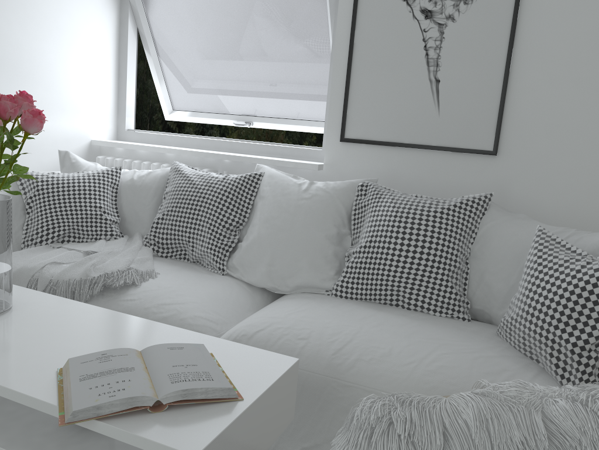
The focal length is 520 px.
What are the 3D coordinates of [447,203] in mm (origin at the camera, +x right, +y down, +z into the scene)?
(560, -83, 1961)

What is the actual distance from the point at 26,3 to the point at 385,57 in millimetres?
1758

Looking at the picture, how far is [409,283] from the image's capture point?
72.9 inches

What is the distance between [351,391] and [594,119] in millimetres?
1515

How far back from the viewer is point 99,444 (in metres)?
1.09

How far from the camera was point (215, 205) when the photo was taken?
2254 mm

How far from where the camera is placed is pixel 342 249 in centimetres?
207

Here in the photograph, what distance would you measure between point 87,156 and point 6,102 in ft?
5.92

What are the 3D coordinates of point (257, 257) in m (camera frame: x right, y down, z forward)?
(-0.17, 0.13, 2.11)

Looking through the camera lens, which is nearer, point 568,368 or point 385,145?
point 568,368

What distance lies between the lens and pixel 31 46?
259 cm

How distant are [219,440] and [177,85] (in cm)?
282

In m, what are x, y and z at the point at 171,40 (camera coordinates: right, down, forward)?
(-0.78, -1.12, 3.16)

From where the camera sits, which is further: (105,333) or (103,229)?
(103,229)

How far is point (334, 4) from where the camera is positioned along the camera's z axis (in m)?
2.62

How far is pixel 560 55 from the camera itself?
83.8 inches

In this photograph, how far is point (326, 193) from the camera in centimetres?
215

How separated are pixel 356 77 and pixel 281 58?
2.21ft

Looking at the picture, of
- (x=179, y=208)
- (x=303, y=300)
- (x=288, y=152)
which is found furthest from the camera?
(x=288, y=152)

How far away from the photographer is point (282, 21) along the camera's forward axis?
2814 mm

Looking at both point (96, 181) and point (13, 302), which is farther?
point (96, 181)

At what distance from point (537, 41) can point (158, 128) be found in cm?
688

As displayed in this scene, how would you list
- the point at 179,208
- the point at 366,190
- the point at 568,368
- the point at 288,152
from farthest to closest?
the point at 288,152 > the point at 179,208 > the point at 366,190 > the point at 568,368
